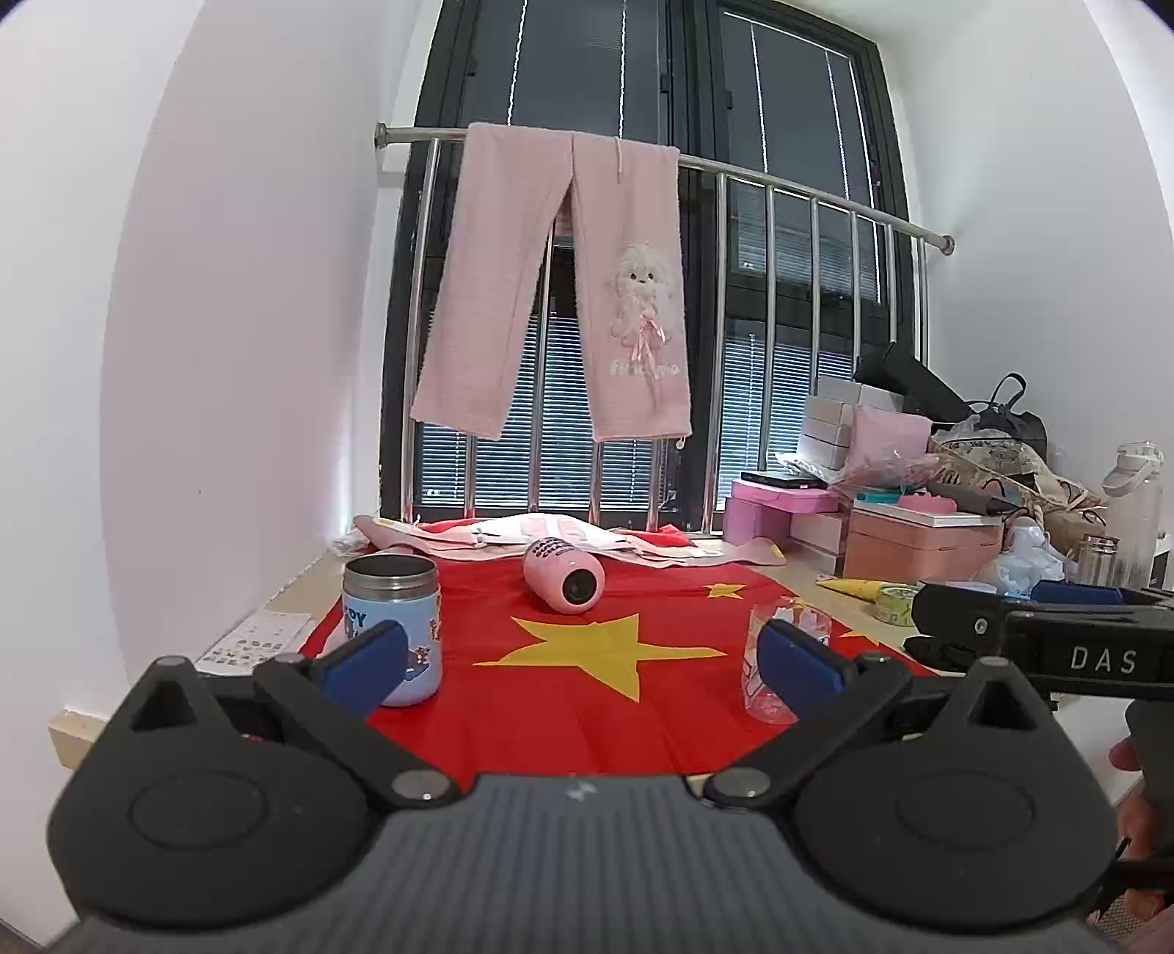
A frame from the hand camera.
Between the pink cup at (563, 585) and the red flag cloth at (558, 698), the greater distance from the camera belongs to the pink cup.
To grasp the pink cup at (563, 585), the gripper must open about 3.1 inches.
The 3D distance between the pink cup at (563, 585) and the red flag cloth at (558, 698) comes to 8.8 inches.
